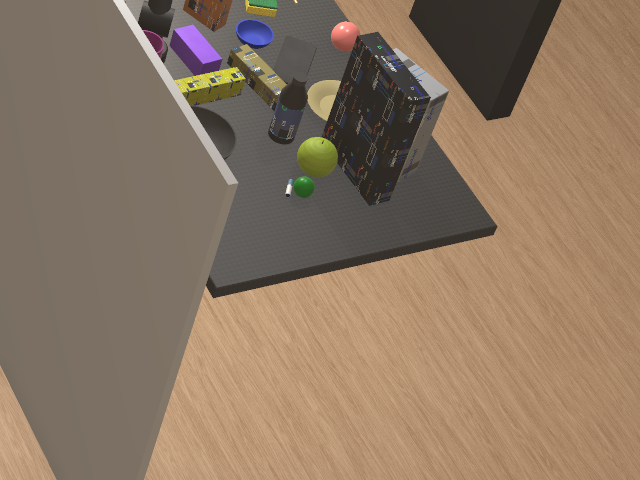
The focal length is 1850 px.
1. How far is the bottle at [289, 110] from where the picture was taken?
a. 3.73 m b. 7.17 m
a
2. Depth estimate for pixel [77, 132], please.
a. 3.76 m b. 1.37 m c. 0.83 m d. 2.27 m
a
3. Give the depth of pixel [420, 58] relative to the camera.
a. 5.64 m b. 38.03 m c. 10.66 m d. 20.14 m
a
